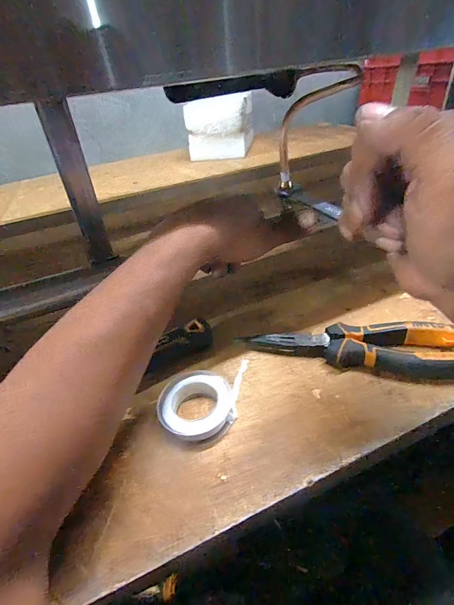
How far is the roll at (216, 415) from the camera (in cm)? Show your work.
Endpoints: (157, 401), (236, 401)
Physical size ~ 6.9 cm
Size in the image = 236 - 157 = 79 px
Focal length ~ 320 px
Depth = focal length * physical size / size in the image = 320 * 6.9 / 79 = 27.9 cm
